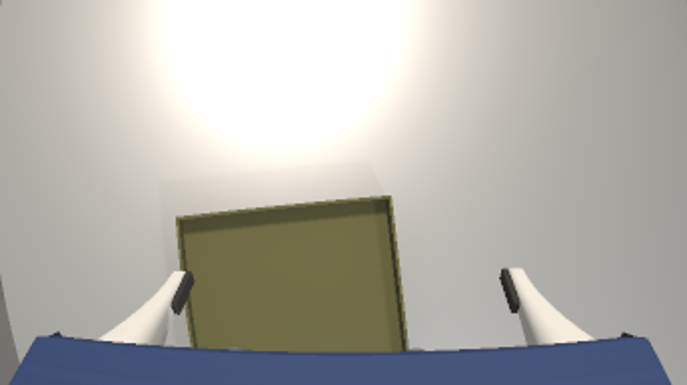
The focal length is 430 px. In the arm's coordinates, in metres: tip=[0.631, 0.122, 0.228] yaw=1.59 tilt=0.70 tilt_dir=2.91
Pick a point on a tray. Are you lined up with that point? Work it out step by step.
Tray: at (296, 278)
Where the gripper would land if lowered vertically: (308, 267)
Error right in the image ≈ -0.010 m
Error up in the image ≈ -0.008 m
Image right, in the arm's axes = (cos(yaw), sin(yaw)) = (cos(1.59), sin(1.59)) = (-0.019, 1.000)
Image up, in the arm's axes = (-sin(yaw), cos(yaw)) = (-1.000, -0.019)
Move = error right * image right + error up * image up = -0.010 * (-0.019, 1.000) + (-0.008) * (-1.000, -0.019) = (0.008, -0.010) m
Goal = tip + move = (0.631, 0.122) + (0.008, -0.010) = (0.639, 0.112) m
Distance to move = sqrt(0.008^2 + (-0.010)^2) = 0.013 m
Lined up (within 0.02 m)? 0.013 < 0.02, so yes
